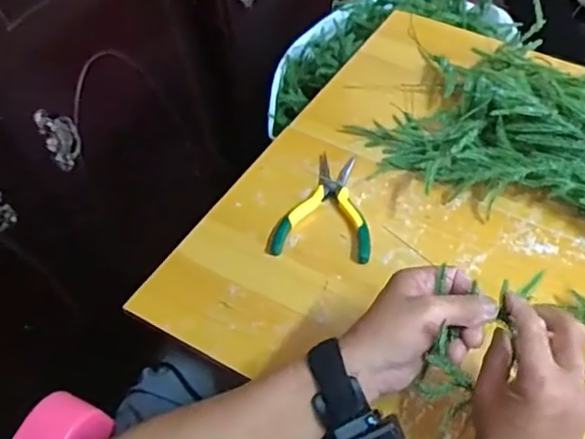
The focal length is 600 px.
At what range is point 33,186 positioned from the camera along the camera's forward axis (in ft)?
2.450

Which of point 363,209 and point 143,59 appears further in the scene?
point 143,59

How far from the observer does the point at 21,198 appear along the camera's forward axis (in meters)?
0.740

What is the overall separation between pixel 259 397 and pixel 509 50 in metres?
0.548

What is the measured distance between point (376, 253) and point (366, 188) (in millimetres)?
88

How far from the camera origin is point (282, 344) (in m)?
0.588

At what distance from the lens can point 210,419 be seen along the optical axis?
43.7 cm

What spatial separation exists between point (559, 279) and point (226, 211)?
366mm

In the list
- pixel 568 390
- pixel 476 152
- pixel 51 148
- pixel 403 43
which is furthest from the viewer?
pixel 403 43

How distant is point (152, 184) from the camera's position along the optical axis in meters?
0.893

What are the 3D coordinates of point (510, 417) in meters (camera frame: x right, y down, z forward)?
(0.157, 0.141, 0.416)

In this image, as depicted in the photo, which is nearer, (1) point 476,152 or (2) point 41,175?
(1) point 476,152

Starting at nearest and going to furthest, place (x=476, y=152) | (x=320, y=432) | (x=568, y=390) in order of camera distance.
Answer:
(x=568, y=390) → (x=320, y=432) → (x=476, y=152)

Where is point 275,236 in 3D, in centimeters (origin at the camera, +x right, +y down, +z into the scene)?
(-1.5, 1.8, 65.4)

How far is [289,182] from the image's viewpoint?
27.75 inches

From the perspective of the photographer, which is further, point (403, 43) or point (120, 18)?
point (403, 43)

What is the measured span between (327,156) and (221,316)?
0.742 ft

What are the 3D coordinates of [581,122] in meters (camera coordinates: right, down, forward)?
(0.317, -0.107, 0.618)

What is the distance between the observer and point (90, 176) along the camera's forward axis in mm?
812

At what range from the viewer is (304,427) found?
0.442 meters

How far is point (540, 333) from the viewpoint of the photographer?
16.29 inches

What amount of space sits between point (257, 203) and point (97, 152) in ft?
0.812

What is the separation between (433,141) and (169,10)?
15.69 inches
